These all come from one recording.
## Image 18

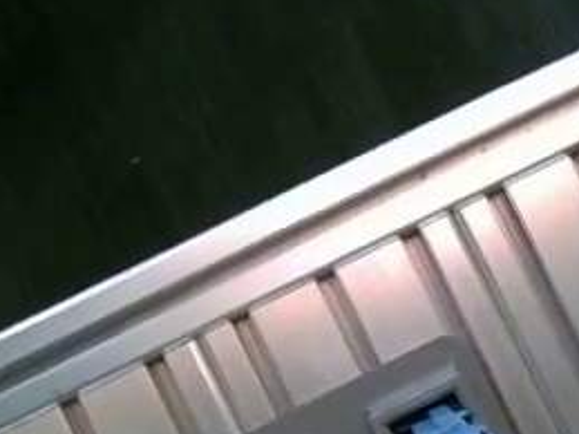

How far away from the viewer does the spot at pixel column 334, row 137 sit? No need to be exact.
1.19 metres.
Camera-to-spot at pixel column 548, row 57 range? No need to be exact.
1.18 metres.
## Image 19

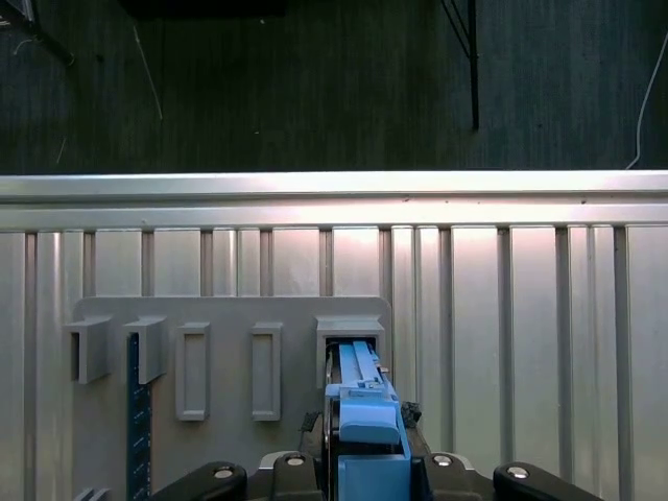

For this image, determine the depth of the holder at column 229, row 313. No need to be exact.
0.26 metres.
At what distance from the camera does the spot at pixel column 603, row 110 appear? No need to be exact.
1.12 metres.
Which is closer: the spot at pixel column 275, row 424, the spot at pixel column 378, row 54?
The spot at pixel column 275, row 424.
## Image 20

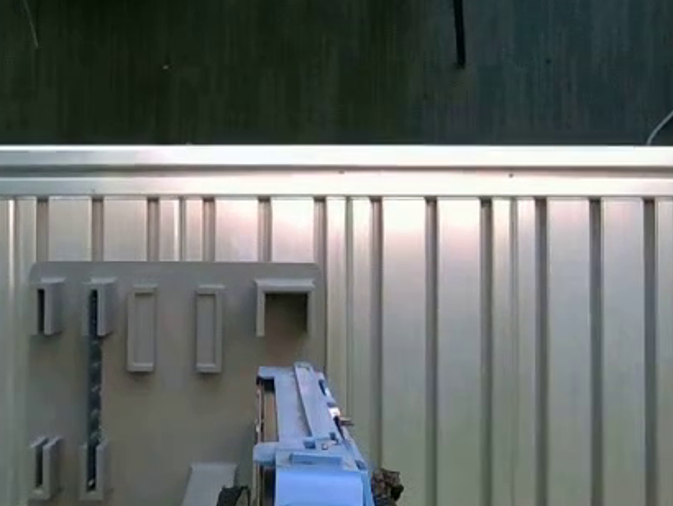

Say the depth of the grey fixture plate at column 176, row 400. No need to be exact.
0.44 metres.
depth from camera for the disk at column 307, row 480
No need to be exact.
0.13 metres.
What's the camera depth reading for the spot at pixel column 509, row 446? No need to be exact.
0.48 metres.
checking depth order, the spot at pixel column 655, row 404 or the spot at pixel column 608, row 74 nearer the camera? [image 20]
The spot at pixel column 655, row 404.
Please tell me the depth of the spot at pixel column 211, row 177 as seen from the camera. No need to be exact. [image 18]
1.21 metres.
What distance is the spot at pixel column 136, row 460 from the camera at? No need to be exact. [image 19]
0.25 metres.
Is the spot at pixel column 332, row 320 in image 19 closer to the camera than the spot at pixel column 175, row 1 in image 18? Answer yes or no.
Yes.
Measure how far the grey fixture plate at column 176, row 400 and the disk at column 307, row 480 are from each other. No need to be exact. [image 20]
0.34 metres.
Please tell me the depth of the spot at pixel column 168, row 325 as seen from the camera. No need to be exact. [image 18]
0.38 metres.
